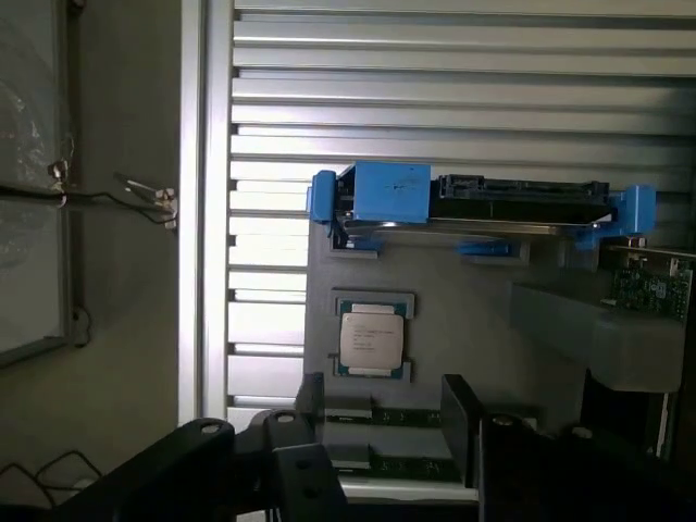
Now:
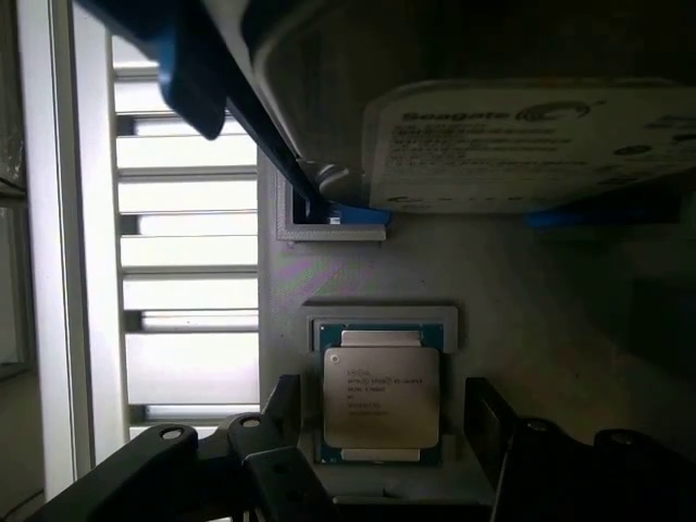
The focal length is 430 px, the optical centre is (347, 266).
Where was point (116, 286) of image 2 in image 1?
[225, 275]
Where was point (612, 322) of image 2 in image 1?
[500, 306]
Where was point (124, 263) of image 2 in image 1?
[230, 262]
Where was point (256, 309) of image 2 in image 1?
[304, 291]
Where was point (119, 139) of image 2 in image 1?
[231, 192]
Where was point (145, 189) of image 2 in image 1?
[244, 221]
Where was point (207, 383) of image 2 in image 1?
[273, 332]
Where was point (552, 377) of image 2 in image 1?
[466, 336]
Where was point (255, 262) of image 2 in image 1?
[305, 265]
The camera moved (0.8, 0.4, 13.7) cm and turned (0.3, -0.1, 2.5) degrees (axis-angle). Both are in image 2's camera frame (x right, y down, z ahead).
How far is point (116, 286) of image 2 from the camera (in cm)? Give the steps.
In image 1: (225, 275)
Lens distortion: small
With the camera's turn undone = (225, 275) rotated by (-0.3, 0.1, -2.5) degrees = (226, 283)
Parallax in x = 226 - 116 = 110 px
Pixels from centre = 226 - 347 = -121 px
Depth = (focal length * move right - pixels from centre * move ahead) / parallax = (430 * 0.8 - (-121) * 13.7) / 110 = (344 - (-1657.7)) / 110 = 2001.7 / 110 = 18.2 cm
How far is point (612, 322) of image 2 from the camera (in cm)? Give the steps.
In image 1: (500, 306)
Lens distortion: small
With the camera's turn undone = (500, 306) rotated by (-0.3, 0.1, -2.5) degrees = (503, 302)
Parallax in x = 503 - 612 = -109 px
Pixels from centre = 503 - 347 = 156 px
Depth = (focal length * move right - pixels from centre * move ahead) / parallax = (430 * 0.8 - 156 * 13.7) / (-109) = (344 - 2137.2) / (-109) = -1793.2 / (-109) = 16.5 cm
